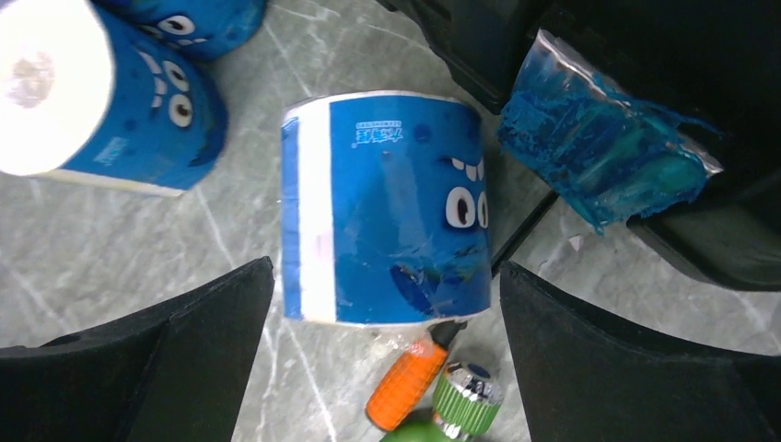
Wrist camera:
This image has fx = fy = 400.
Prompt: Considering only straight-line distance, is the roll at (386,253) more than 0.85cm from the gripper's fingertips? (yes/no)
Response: yes

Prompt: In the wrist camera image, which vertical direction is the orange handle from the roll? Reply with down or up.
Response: down

